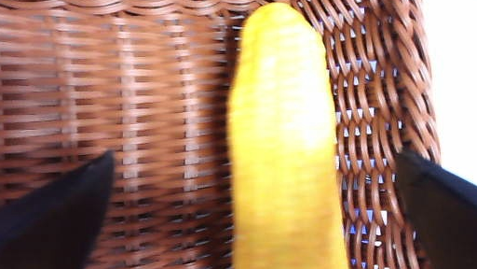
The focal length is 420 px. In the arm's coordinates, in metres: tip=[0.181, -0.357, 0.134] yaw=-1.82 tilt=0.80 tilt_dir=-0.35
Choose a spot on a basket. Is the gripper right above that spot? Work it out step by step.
Basket: pixel (92, 40)
Spot straight below the gripper: (244, 193)
Gap right in the image: about -0.073 m
Gap up in the image: about 0.071 m
Image right, in the arm's axes = (cos(yaw), sin(yaw)) = (cos(-1.82), sin(-1.82)) = (-0.247, -0.969)
Image up, in the arm's axes = (-sin(yaw), cos(yaw)) = (0.969, -0.247)
Move = gap right * image right + gap up * image up = -0.073 * (-0.247, -0.969) + 0.071 * (0.969, -0.247) = (0.087, 0.053) m
Goal = tip + move = (0.181, -0.357) + (0.087, 0.053) = (0.268, -0.304) m
Distance to move = sqrt(0.087^2 + 0.053^2) = 0.102 m
Lined up (within 0.02 m)? 0.102 >= 0.02, so no
